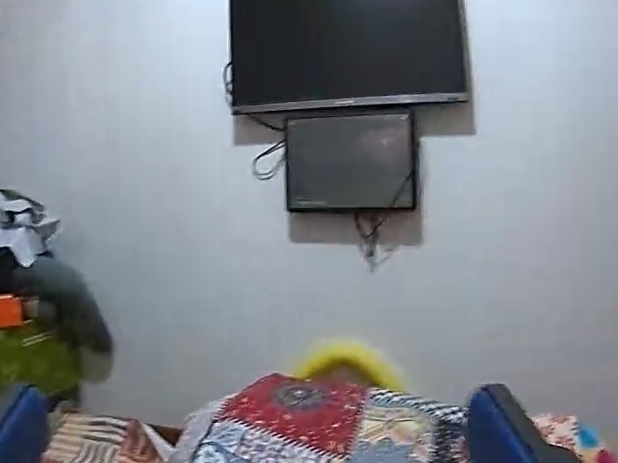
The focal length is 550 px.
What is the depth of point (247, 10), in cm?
166.3
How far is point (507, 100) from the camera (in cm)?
147.6
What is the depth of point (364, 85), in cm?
155.1
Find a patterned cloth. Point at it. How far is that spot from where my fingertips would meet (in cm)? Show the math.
Where the fingertips would meet: at (255, 394), depth ≈ 12.9 cm
Patterned cloth: at (315, 416), depth ≈ 96.6 cm
Ahead = object depth - fingertip depth = 96.6 - 12.9 = 83.7 cm
Right of the fingertips ≈ 11.6 cm
Down from the fingertips ≈ 27.9 cm
Straight-line distance = sqrt(ahead^2 + right^2 + down^2) = sqrt(83.7^2 + 11.6^2 + 27.9^2) = 89.0 cm
